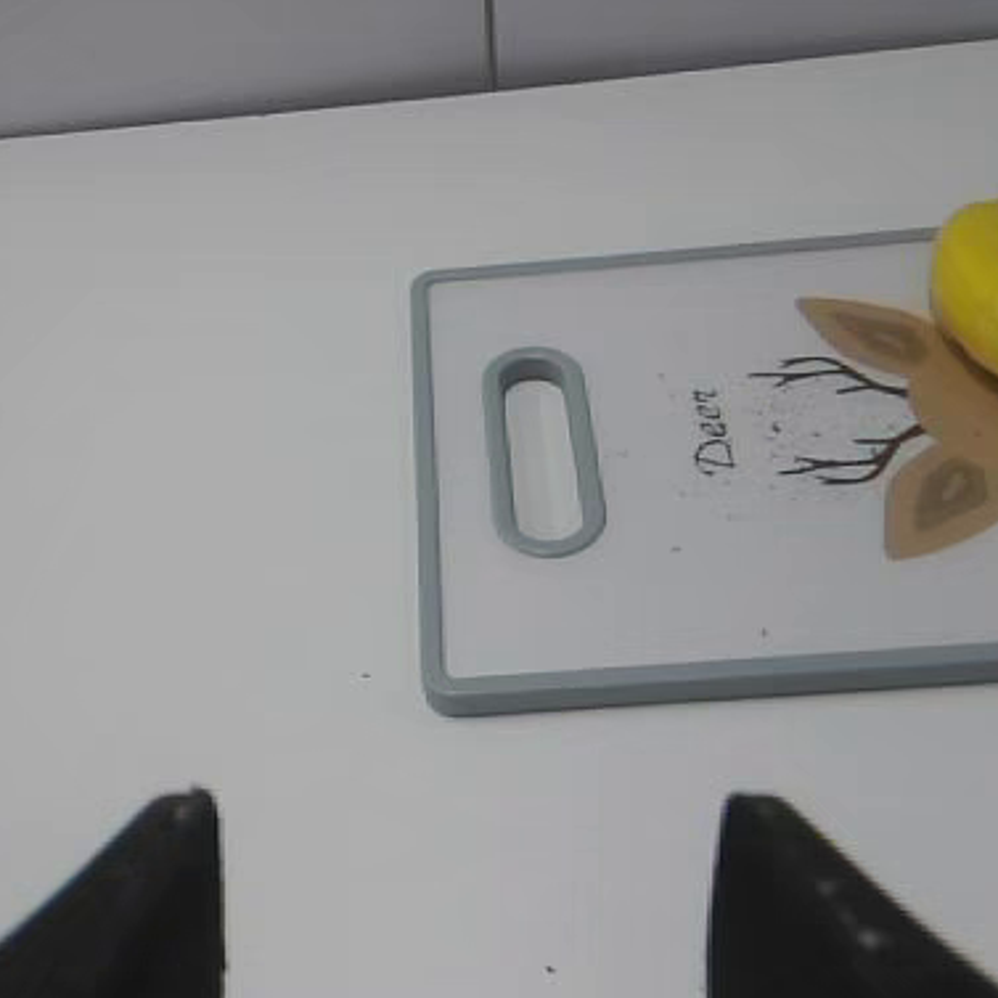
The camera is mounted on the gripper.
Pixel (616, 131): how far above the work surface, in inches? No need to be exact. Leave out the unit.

0

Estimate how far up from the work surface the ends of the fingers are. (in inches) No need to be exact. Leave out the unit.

9

